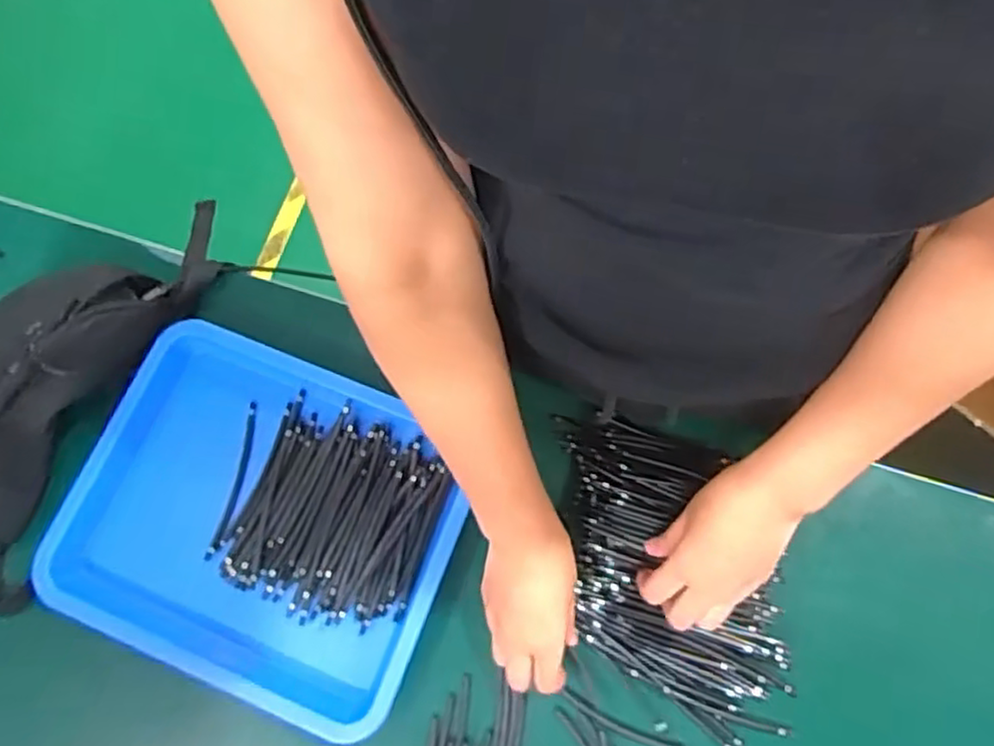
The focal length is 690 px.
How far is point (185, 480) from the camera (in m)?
0.59
